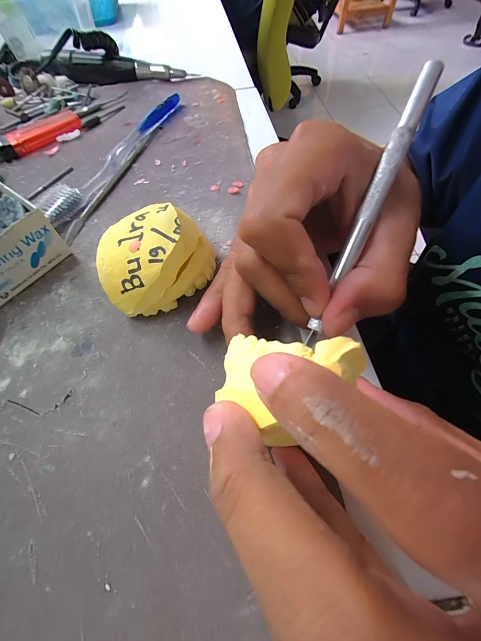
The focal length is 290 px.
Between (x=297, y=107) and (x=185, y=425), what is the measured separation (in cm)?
213.6

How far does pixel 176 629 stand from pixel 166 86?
41.1cm

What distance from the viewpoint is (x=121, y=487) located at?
0.12m

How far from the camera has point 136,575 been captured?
0.345 ft

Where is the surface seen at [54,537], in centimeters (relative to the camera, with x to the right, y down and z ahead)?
(-7.1, 8.2, 11.1)

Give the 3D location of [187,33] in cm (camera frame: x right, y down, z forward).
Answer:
(-14.6, -77.3, 76.1)

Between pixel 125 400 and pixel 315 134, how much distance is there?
13.7 cm

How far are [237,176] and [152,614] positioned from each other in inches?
9.55

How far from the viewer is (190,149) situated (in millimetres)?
240

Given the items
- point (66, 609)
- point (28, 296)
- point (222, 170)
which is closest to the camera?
point (66, 609)

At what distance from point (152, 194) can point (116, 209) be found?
0.03m

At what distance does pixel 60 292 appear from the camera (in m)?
0.17

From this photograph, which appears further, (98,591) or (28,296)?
(28,296)

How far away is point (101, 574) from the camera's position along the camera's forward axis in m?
0.10

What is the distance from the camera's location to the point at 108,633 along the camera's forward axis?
0.10 meters

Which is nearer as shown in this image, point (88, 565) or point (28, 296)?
point (88, 565)

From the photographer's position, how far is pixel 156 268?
0.14 meters

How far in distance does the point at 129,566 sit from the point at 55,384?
0.08 meters

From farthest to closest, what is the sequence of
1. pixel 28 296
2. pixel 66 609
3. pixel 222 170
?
1. pixel 222 170
2. pixel 28 296
3. pixel 66 609

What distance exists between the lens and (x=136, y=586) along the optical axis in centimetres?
10.4

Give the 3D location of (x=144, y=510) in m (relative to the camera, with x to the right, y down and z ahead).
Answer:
(-0.038, 0.074, 0.115)

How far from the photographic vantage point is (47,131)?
250 millimetres
